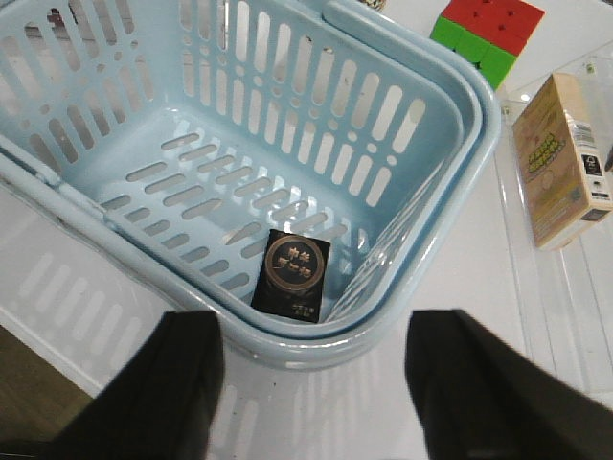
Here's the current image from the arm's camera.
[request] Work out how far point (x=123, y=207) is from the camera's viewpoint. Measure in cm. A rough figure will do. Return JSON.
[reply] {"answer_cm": 43}
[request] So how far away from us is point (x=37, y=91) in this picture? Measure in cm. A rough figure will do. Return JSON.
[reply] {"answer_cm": 35}
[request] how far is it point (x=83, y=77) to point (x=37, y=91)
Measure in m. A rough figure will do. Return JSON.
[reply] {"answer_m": 0.04}
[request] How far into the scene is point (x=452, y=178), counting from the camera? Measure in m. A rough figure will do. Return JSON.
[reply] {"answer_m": 0.26}
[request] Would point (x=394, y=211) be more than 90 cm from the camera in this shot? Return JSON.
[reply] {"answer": false}
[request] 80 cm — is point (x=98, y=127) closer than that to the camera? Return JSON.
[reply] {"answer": true}
